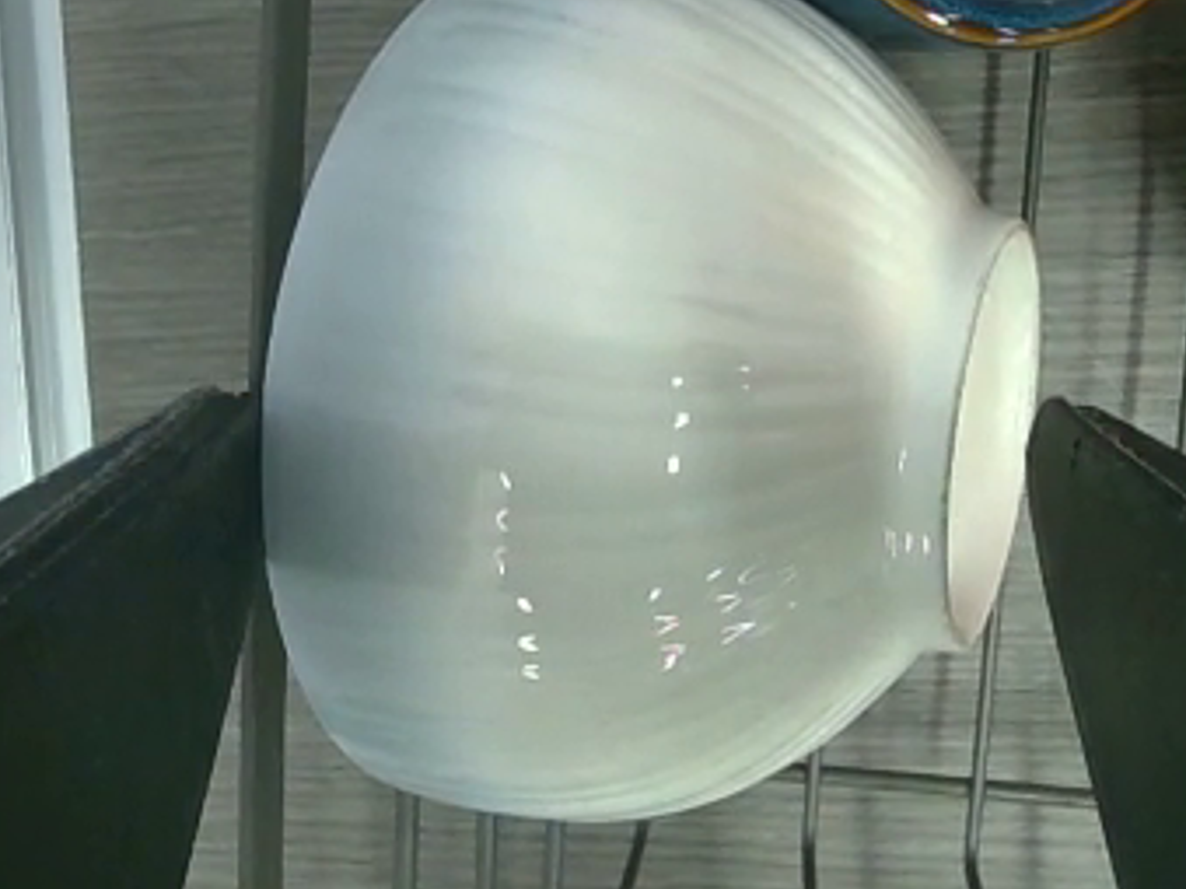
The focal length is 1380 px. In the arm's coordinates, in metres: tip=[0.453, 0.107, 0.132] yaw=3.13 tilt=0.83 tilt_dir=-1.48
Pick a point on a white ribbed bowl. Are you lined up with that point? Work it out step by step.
White ribbed bowl: pixel (652, 372)
Where the gripper would land if it went straight down: (651, 427)
Offset right in the image: about 0.001 m
Offset up in the image: about 0.007 m
Image right, in the arm's axes = (cos(yaw), sin(yaw)) = (cos(3.13), sin(3.13)) = (-1.000, 0.012)
Image up, in the arm's axes = (-sin(yaw), cos(yaw)) = (-0.012, -1.000)
Move = offset right * image right + offset up * image up = 0.001 * (-1.000, 0.012) + 0.007 * (-0.012, -1.000) = (-0.001, -0.007) m
New position = tip + move = (0.453, 0.107) + (-0.001, -0.007) = (0.452, 0.100) m
Length of the move = sqrt((-0.001)^2 + (-0.007)^2) = 0.007 m
Lined up (within 0.02 m)? 0.007 < 0.02, so yes
